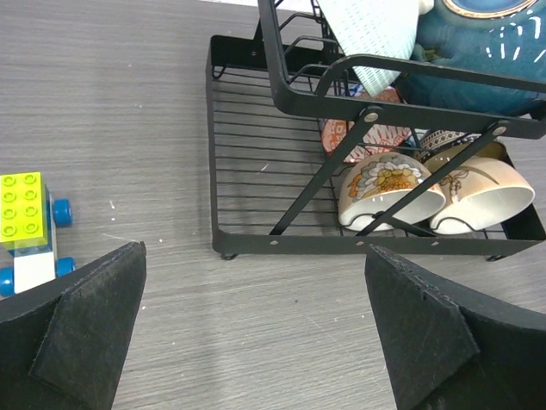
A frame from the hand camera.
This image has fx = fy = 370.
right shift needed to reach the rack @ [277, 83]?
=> yes
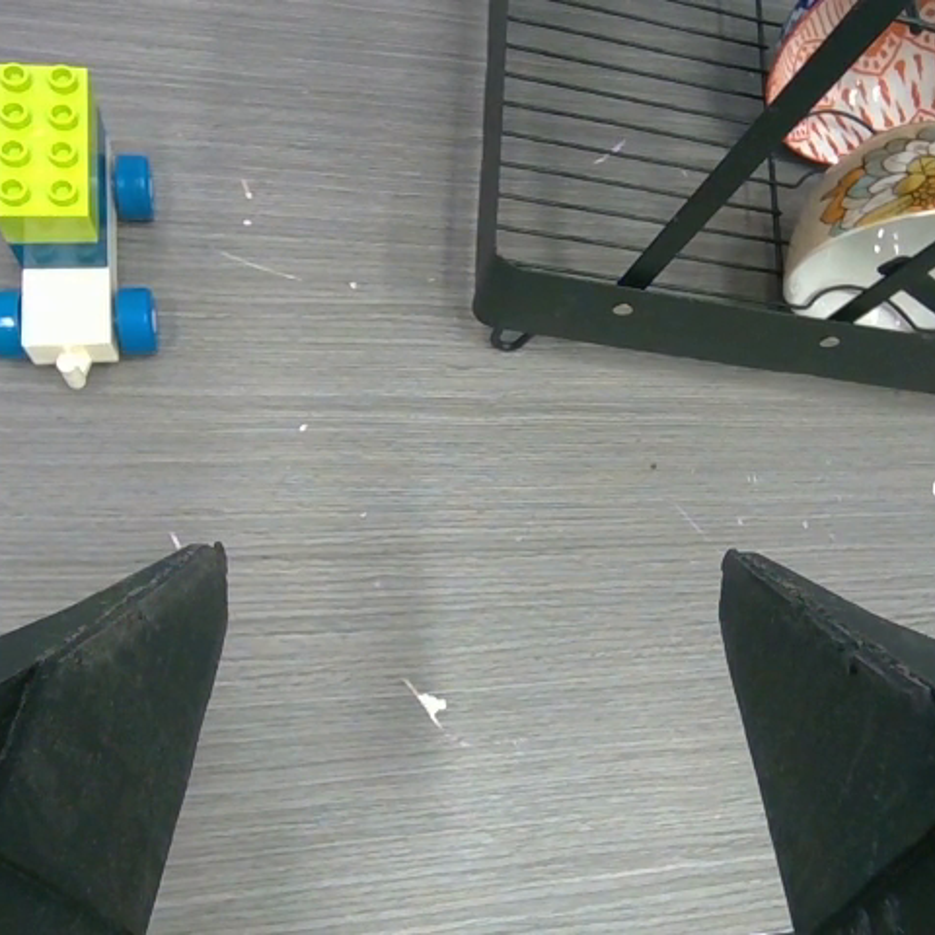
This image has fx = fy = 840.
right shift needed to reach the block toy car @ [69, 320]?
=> no
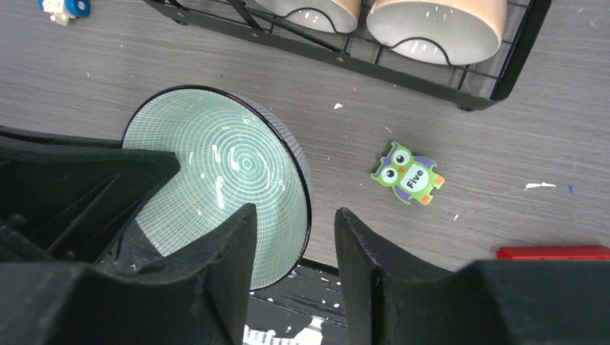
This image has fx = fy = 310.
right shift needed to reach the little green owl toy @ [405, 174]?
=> yes
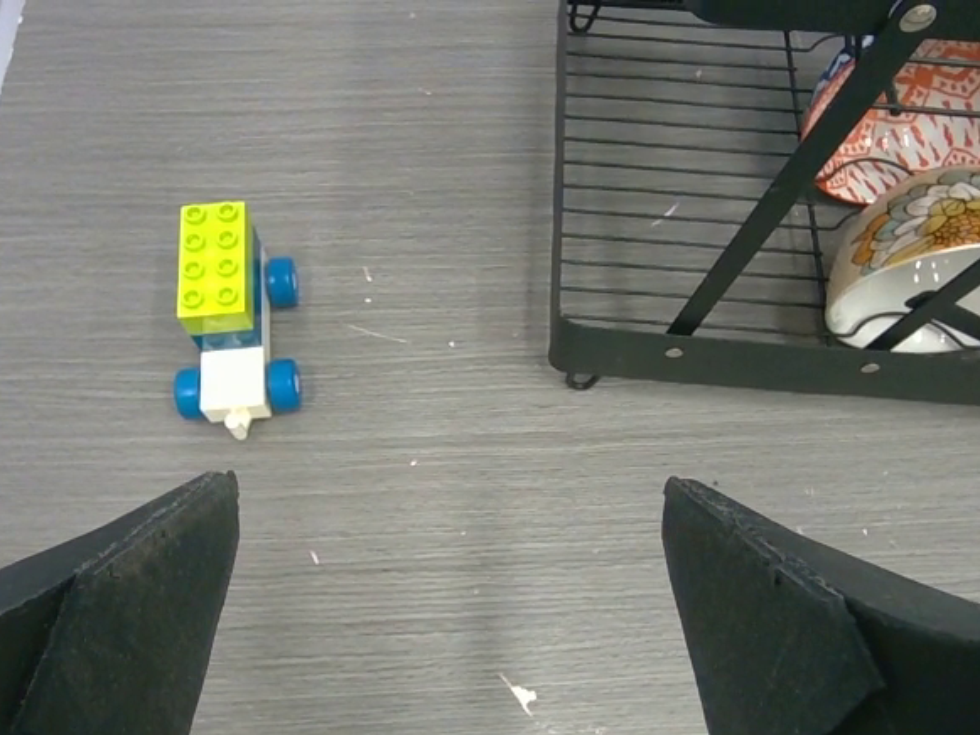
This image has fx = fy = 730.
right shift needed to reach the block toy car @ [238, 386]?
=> no
